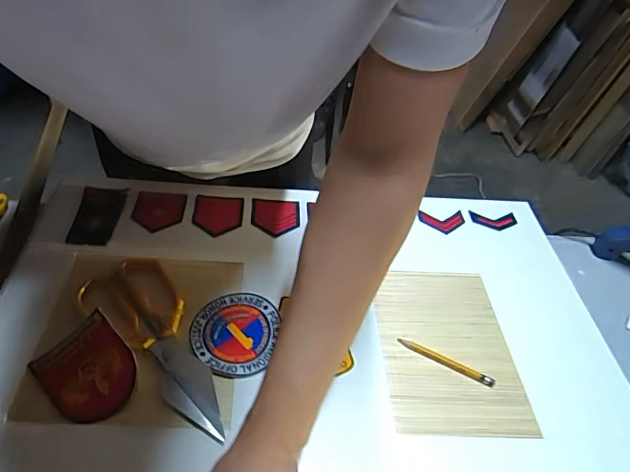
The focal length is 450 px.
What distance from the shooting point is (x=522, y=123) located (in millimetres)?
2098

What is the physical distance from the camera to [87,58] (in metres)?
0.24

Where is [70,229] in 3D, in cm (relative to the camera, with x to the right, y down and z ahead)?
(-30.1, -0.7, 52.8)

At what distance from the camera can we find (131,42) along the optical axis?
0.23 metres

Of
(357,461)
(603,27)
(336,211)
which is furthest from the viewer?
(603,27)

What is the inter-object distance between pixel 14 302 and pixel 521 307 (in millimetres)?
620

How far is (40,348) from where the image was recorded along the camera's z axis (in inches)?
16.51

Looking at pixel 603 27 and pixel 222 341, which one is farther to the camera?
pixel 603 27

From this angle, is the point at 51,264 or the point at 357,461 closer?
the point at 51,264

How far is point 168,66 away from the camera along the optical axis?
10.08 inches

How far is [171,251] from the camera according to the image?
0.53 meters

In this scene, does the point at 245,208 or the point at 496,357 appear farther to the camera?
the point at 245,208

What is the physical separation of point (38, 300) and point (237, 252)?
8.81 inches

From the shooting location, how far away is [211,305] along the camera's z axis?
0.48 meters

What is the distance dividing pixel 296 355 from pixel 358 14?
242 millimetres

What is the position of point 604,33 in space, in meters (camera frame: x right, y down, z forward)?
(1.104, -0.776, 1.802)

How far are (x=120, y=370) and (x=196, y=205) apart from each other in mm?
245

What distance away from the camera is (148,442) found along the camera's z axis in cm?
37.9

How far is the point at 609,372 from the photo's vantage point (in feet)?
1.68

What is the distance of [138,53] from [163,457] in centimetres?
32.1

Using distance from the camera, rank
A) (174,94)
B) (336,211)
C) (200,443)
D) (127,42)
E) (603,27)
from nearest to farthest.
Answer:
(127,42) < (174,94) < (336,211) < (200,443) < (603,27)

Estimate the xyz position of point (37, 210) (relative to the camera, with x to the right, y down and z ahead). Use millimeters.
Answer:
(-356, -32, 548)

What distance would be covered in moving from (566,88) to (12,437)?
2.19 metres
